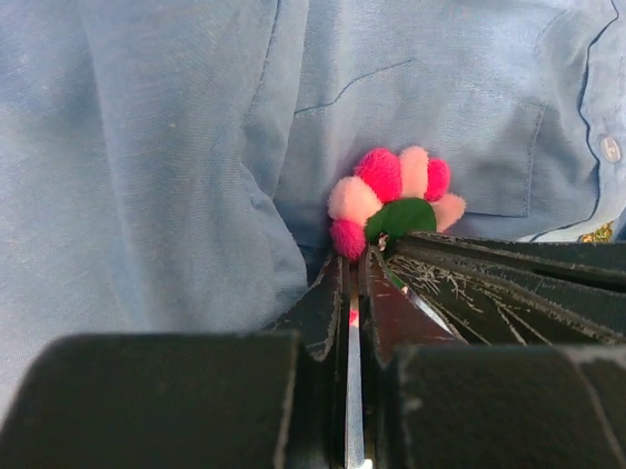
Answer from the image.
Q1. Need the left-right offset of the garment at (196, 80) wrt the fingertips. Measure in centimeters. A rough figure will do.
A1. Left 3 centimeters

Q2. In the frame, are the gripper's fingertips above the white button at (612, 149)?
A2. No

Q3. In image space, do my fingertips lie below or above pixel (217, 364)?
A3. Above

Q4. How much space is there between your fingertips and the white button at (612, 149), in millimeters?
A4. 142 millimeters

